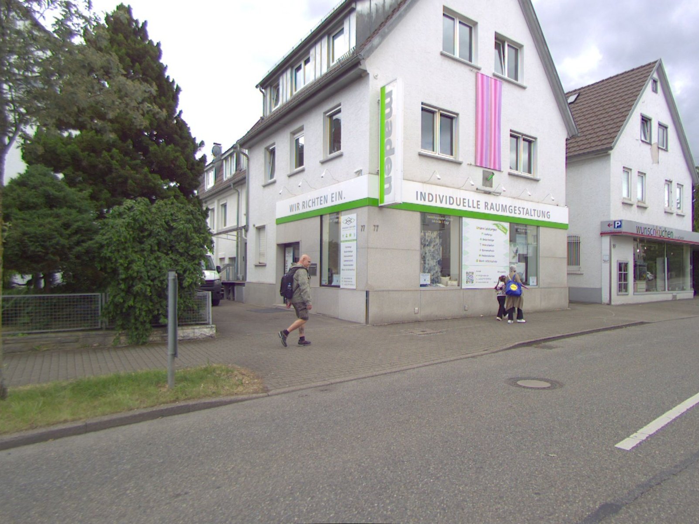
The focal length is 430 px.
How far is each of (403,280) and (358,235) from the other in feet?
6.00

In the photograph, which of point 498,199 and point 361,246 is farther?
point 498,199

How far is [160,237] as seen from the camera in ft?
29.0

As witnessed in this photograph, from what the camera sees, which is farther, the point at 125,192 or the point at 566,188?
the point at 566,188

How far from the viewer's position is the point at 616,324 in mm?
12340

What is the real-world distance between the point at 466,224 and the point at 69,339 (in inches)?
427

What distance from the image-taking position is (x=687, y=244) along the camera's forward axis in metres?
27.4

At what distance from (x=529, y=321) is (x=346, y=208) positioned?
19.6 ft

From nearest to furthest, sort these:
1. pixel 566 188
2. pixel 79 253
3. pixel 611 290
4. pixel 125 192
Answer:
pixel 79 253
pixel 125 192
pixel 611 290
pixel 566 188

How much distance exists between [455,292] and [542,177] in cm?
628

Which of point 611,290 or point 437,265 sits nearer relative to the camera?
point 437,265

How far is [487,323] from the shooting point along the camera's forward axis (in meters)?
11.5

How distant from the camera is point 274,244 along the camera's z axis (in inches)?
638

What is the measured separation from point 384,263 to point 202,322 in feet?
16.6

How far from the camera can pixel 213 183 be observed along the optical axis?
1141 inches

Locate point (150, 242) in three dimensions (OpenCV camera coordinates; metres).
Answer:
(-3.98, -0.37, 8.64)

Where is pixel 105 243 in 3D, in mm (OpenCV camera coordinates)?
(-4588, -337, 8111)

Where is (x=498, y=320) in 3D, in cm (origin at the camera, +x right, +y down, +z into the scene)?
(420, 157, 1208)

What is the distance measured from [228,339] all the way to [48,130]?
15.1ft

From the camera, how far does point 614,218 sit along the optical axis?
18.5 m

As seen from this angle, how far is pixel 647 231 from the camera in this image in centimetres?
2000

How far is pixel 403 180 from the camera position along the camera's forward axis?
1217 centimetres

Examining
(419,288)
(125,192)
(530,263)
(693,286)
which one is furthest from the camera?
(693,286)
